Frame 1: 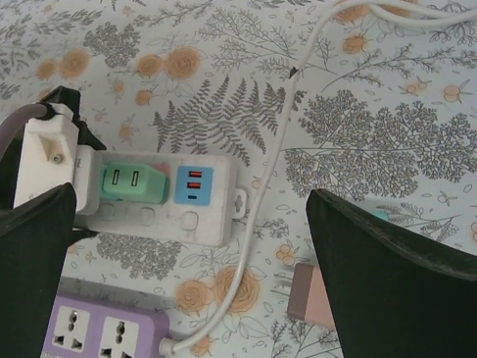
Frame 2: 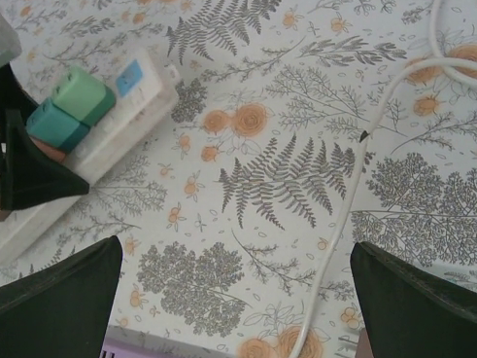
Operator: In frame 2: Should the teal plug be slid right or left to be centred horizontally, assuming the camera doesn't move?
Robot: Right
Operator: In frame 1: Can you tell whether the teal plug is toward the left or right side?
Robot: Left
